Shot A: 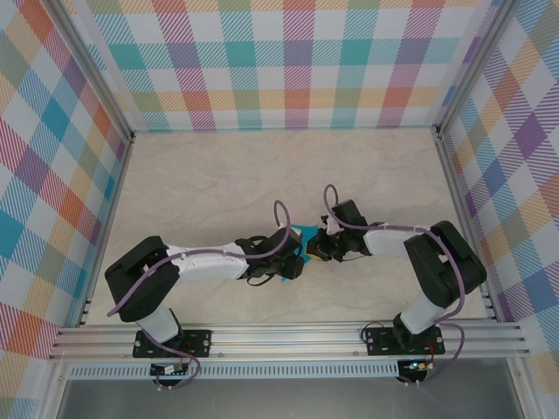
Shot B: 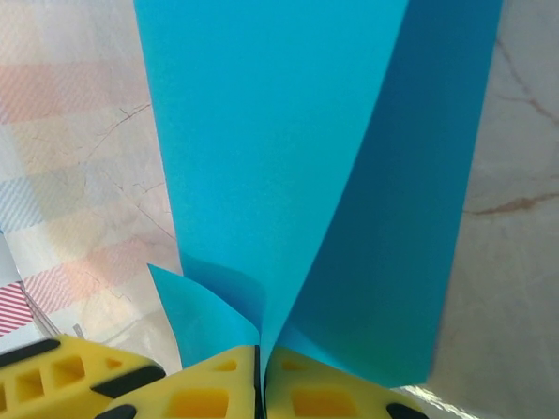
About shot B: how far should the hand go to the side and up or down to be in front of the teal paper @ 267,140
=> It needs 0.2 centimetres right and 5.2 centimetres up.
